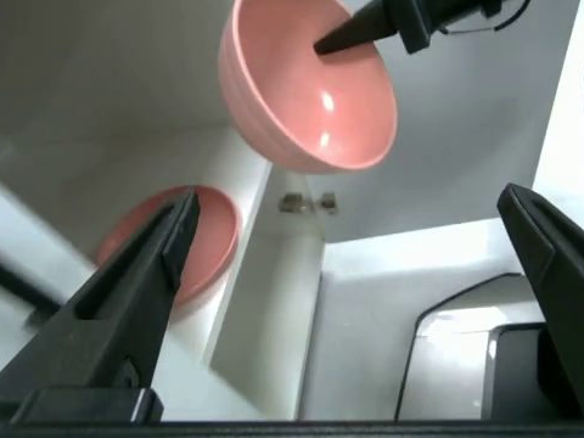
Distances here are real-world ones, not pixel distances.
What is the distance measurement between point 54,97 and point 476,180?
27.45 inches

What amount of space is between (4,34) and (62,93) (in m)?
0.09

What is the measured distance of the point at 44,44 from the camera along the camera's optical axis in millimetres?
572

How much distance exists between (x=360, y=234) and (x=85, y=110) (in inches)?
20.27

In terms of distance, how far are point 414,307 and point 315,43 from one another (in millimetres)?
591

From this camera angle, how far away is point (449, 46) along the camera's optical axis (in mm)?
501

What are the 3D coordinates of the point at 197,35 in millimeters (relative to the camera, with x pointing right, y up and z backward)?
(-119, 234, -520)

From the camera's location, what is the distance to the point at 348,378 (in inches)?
28.17

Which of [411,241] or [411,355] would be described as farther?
[411,241]

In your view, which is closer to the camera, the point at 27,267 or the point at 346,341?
the point at 27,267

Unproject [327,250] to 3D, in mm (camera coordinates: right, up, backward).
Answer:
(85, -72, -922)

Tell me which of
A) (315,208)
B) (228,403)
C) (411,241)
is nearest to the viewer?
(228,403)

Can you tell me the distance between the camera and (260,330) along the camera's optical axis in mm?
689

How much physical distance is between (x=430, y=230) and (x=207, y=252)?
0.61m

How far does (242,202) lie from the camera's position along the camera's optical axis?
49.5cm

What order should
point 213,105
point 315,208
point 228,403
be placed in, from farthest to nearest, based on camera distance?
point 315,208, point 213,105, point 228,403

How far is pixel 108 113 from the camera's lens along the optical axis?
2.114 feet

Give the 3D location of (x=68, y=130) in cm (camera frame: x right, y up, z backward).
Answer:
(-36.6, 14.5, -68.4)

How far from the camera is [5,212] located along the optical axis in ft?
0.64

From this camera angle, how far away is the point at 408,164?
2.118ft

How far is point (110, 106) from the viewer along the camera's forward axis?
0.63m

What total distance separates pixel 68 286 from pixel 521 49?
0.57 metres

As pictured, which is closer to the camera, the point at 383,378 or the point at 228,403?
the point at 228,403
